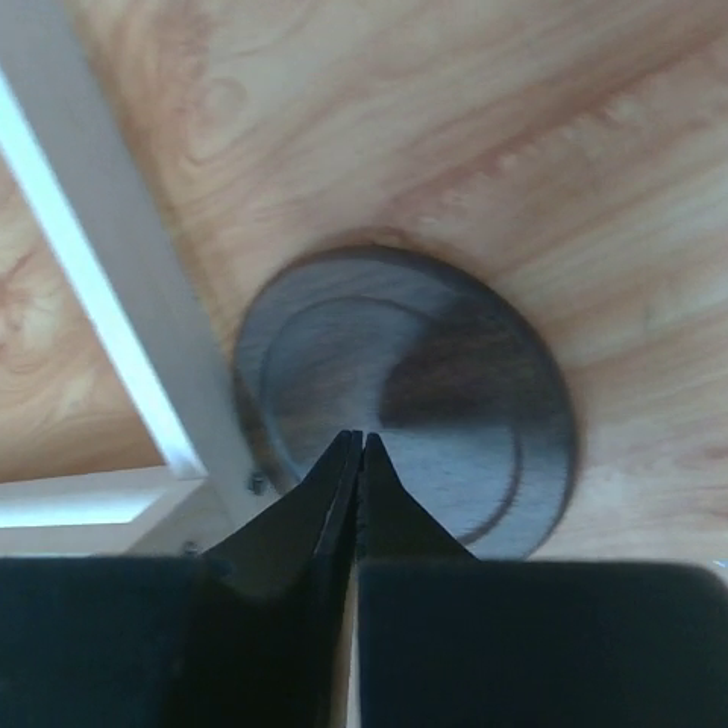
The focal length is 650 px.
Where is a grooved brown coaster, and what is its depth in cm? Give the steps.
Location: (384, 348)
Edges: (240, 336), (577, 447)
Size in the image = √((577 - 240)² + (447 - 336)²) = 355 px
Real size ≈ 8.5 cm
Distance from the camera = focal length · real size / size in the image = 650 · 8.5 / 355 = 15.6 cm
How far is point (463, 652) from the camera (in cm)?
3.1
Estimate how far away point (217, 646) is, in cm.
4.0
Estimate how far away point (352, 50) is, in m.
0.128
